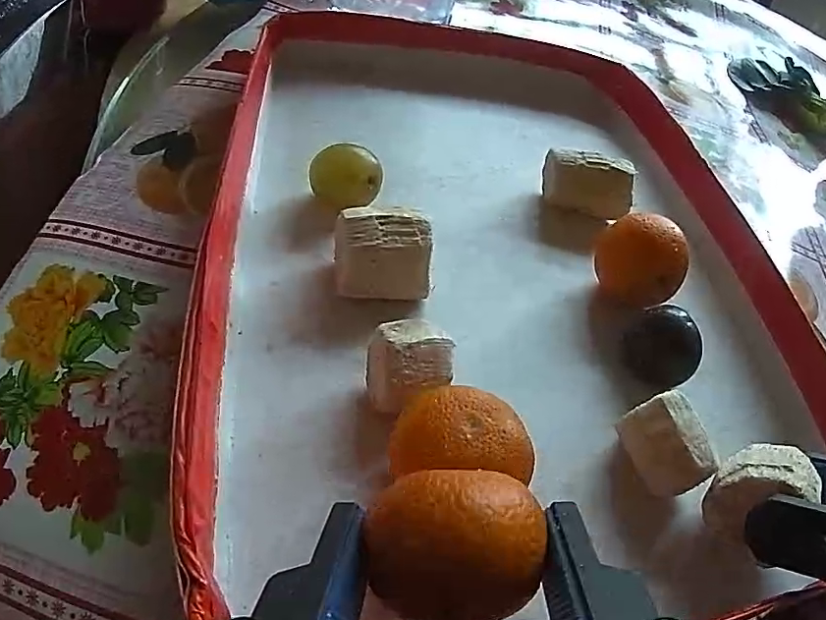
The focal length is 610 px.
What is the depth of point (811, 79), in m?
0.452
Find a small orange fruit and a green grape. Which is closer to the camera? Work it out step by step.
Small orange fruit: at (452, 541), depth ≈ 10.1 cm
Green grape: at (343, 173), depth ≈ 20.6 cm
Depths: 10.1 < 20.6
Closer to the camera: small orange fruit
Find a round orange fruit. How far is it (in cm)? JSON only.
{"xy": [642, 253], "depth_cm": 20.2}
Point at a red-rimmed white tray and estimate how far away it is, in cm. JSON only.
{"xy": [277, 434], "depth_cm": 15.8}
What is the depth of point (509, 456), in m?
0.135
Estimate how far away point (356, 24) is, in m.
0.279
